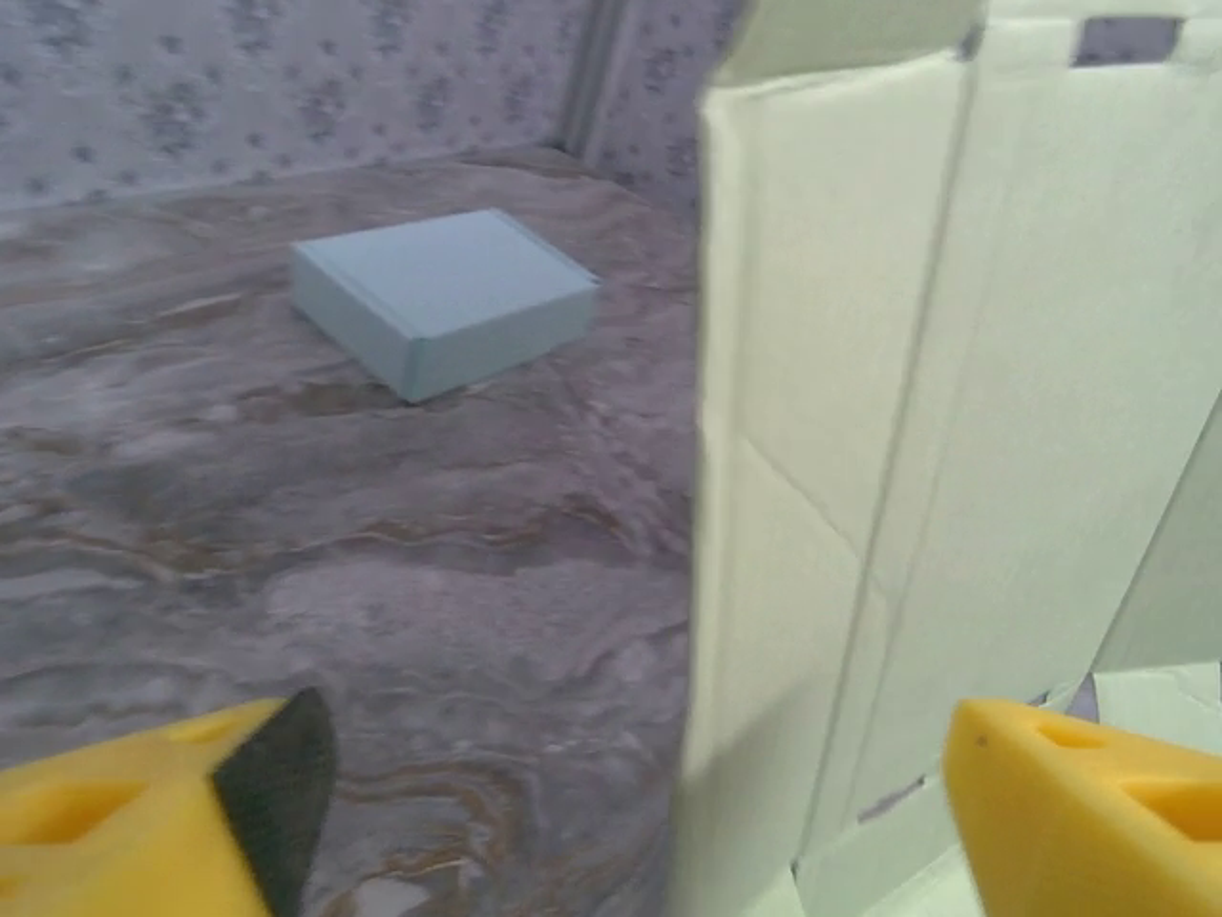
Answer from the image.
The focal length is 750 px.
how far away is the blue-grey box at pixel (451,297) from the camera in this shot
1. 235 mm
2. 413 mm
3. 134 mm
2

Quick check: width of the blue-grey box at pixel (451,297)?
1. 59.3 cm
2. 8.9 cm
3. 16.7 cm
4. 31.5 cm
3

